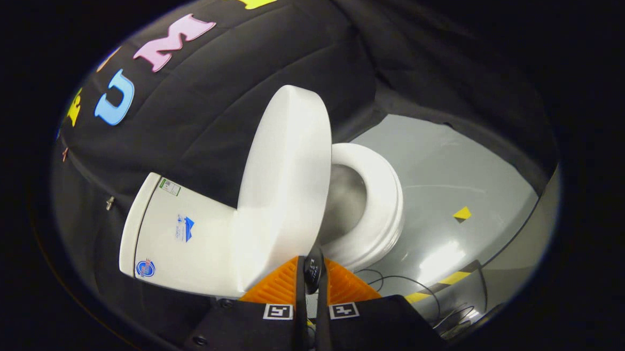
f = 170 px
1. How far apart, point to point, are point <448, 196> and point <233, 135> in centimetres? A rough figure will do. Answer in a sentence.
The distance from point <448, 196> to point <233, 135> is 91 cm.
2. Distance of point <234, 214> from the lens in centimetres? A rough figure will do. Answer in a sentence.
The camera is separated from point <234, 214> by 46 cm.
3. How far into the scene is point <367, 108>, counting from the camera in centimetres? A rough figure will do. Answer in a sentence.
The z-distance from the camera to point <367, 108> is 85 cm.
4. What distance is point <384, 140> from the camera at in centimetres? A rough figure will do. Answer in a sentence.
The estimated depth of point <384, 140> from the camera is 74 cm.
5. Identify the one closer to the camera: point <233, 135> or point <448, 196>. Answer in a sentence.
When point <233, 135> and point <448, 196> are compared by distance to the camera, the closer is point <448, 196>.
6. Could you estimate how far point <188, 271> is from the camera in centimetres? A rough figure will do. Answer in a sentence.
From where the picture was taken, point <188, 271> is about 24 cm away.
